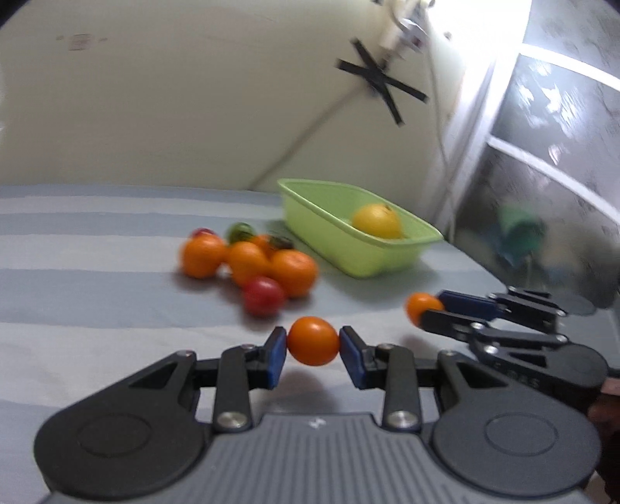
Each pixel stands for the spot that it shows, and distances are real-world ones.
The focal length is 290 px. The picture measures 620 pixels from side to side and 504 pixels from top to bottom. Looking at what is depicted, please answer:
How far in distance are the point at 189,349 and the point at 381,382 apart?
120 mm

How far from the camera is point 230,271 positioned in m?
0.212

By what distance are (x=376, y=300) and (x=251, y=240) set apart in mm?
131

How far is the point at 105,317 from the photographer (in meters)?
0.154

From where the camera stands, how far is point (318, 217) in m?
0.290

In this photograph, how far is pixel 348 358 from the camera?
0.407 ft

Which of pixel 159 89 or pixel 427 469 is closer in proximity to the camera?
pixel 427 469

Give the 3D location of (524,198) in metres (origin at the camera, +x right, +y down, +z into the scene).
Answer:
(0.455, -0.148, 0.502)

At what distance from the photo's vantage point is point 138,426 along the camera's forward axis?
0.050 m

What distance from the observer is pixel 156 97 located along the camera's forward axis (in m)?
0.314

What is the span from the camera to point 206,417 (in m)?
0.123

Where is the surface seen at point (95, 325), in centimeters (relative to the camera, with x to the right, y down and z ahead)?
(-14.4, 3.9, 14.4)

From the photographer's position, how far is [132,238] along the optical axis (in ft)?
0.782

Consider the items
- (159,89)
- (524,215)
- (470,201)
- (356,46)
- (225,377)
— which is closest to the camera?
(225,377)

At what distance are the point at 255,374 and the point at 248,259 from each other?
0.125 metres

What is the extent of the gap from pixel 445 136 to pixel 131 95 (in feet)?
2.145

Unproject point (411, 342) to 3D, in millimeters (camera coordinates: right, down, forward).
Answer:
(81, 65, 233)

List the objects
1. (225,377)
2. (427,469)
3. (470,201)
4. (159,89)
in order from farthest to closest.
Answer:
(470,201) > (159,89) > (225,377) > (427,469)

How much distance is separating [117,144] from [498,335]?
48.9cm

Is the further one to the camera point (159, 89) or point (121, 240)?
point (159, 89)

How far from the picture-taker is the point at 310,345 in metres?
0.137

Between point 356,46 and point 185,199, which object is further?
point 356,46

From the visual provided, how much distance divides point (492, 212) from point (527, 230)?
10.0cm
